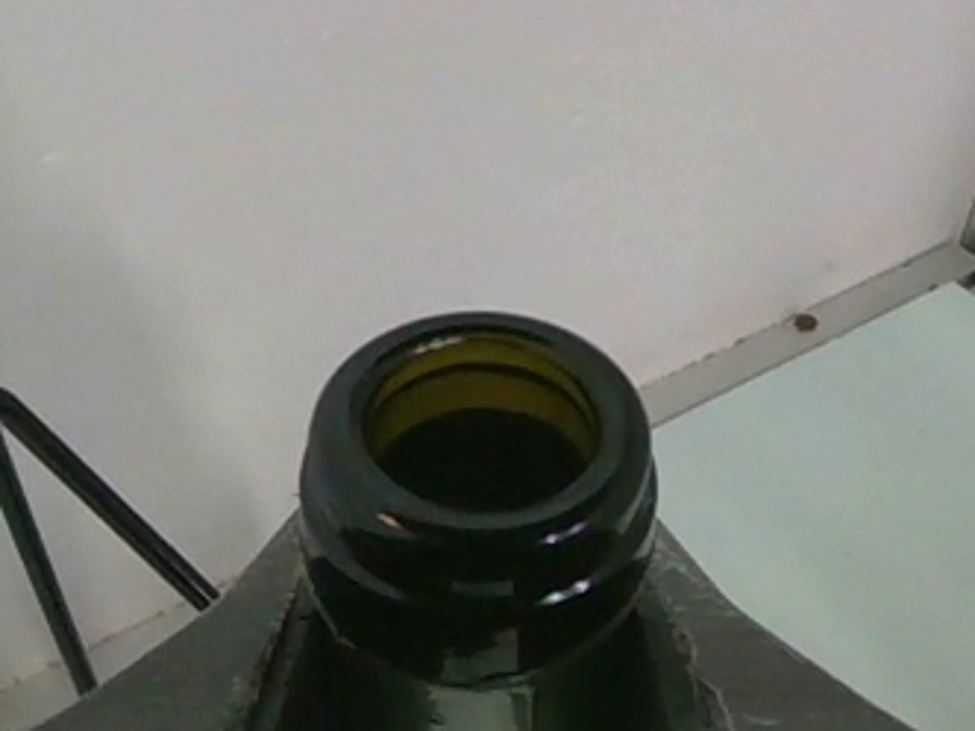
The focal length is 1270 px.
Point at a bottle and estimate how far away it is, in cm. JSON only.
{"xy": [477, 468], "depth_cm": 11.7}
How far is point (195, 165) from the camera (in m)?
0.35
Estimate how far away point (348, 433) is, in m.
0.10
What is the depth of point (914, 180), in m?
0.58
